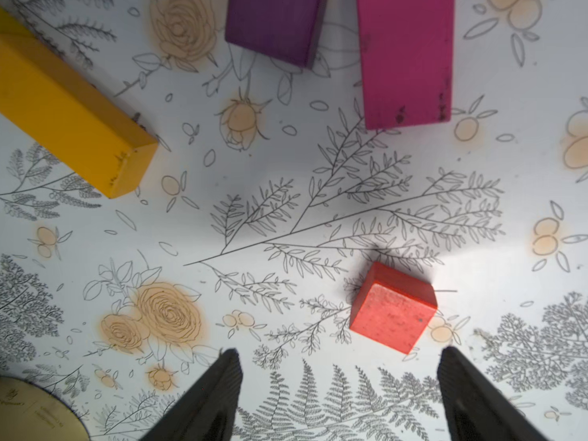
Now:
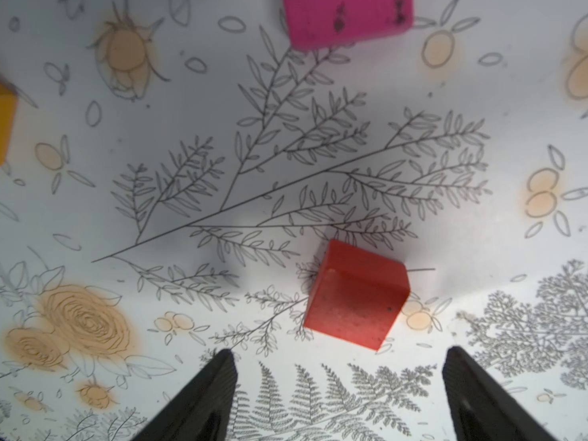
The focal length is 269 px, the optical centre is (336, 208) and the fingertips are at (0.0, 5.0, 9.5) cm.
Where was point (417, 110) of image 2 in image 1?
[448, 169]
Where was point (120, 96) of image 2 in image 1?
[231, 147]
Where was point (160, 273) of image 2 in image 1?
[235, 278]
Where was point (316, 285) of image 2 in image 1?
[361, 296]
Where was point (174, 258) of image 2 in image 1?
[249, 267]
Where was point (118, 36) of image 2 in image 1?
[238, 108]
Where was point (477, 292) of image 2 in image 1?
[492, 313]
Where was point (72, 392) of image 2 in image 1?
[142, 373]
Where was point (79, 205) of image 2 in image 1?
[184, 222]
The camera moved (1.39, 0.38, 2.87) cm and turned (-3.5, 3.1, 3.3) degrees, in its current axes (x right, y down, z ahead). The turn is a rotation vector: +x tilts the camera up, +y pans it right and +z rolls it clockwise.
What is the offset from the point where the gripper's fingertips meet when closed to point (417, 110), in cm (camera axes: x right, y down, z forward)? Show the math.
Same point in image 1: (448, 169)
Lens distortion: small
Without the rotation = (448, 169) rotated by (3.5, -3.1, -3.3) degrees = (430, 147)
Shift in y = 147 - 110 = 37 px
Pixels from centre = 147 - 208 = -61 px
Depth = (focal length * move down - pixels from centre * move ahead) / shift = (269 * 0.38 - (-61) * 2.87) / 37 = (102.22 - (-175.07)) / 37 = 277.29 / 37 = 7.5 cm
Right of the camera ~ 2.2 cm
Down from the camera ~ -2.5 cm
Offset = (right, down, depth) - fingertips = (2.2, -2.5, 7.5) - (0.0, 5.0, 9.5) = (2.2, -7.5, -2.0) cm
Would the fingertips close on that exact spot? no
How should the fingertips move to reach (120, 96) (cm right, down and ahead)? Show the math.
Same point in image 1: (231, 147)
Lens distortion: small
Without the rotation = (231, 147) rotated by (3.5, -3.1, -3.3) degrees = (208, 135)
Shift in x = 208 - 120 = 88 px
Pixels from centre = 208 - 336 = -128 px
Depth = (focal length * move right - pixels from centre * move ahead) / shift = (269 * 1.39 - (-128) * 2.87) / 88 = (373.91 - (-367.36)) / 88 = 741.27 / 88 = 8.4 cm
Right of the camera ~ -6.8 cm
Down from the camera ~ -3.3 cm
Offset = (right, down, depth) - fingertips = (-6.8, -3.3, 8.4) - (0.0, 5.0, 9.5) = (-6.8, -8.3, -1.1) cm
Would the fingertips close on that exact spot? no
